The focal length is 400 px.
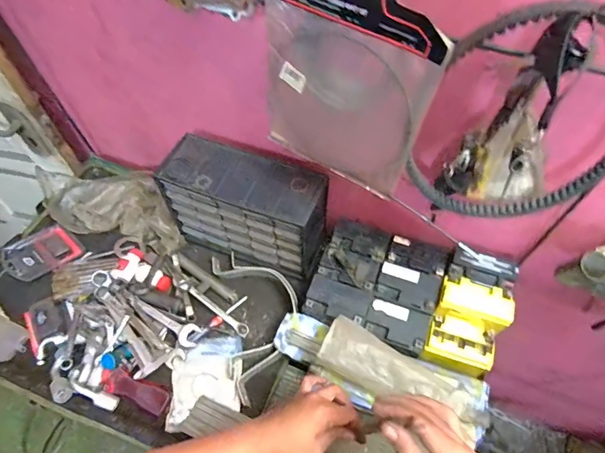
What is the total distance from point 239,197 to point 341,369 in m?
0.336

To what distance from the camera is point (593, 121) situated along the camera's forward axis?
0.489 metres

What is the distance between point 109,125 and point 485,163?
84.3 centimetres

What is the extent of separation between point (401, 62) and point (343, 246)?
39.8 centimetres

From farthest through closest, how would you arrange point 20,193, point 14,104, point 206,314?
point 20,193
point 14,104
point 206,314

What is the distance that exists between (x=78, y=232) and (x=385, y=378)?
2.399 ft

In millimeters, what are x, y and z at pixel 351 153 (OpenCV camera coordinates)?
(70, -102, 565)

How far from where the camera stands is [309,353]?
683mm

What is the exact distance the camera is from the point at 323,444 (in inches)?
19.35

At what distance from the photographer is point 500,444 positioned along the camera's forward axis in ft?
4.384

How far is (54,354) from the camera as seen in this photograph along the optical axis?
0.727m

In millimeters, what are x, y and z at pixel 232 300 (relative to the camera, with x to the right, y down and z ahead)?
(-139, 149, 791)

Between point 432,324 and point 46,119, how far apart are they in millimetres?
924

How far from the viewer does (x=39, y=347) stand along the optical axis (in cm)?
73.3

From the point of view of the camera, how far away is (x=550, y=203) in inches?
20.24

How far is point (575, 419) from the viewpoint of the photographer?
40.63 inches

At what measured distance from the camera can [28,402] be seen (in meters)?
1.350

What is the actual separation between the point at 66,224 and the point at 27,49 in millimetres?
355

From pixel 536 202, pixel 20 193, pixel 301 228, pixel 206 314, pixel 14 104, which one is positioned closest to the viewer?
pixel 536 202

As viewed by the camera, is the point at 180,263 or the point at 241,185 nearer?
the point at 241,185

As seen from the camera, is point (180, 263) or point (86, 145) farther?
point (86, 145)

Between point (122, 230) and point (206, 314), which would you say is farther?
point (122, 230)

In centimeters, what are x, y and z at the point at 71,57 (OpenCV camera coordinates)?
(-44.6, -32.5, 78.6)
